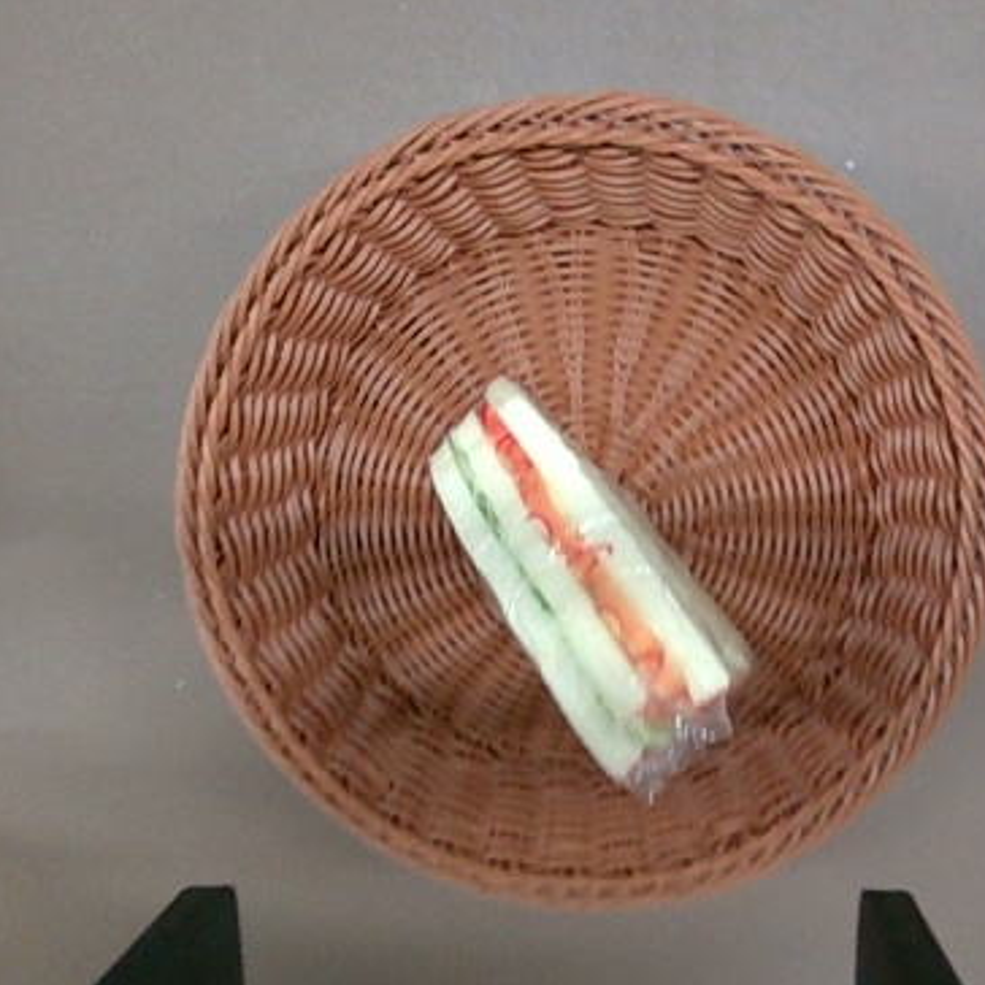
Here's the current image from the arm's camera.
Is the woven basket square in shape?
No, the woven basket is round.
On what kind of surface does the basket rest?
A plain greyish surface.
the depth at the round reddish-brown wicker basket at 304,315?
Its depth is about 36.8 cm.
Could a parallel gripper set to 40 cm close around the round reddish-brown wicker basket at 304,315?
Yes
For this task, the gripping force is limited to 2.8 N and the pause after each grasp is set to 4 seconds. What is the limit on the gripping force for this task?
The gripping force is limited to 2.8 N.
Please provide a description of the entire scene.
A round, reddish-brown woven basket rests on a plain greyish surface, and it contains a sandwich in clear wrapping with red and green fillings. Two dark gripper fingers are visible at the bottom corners of the view.
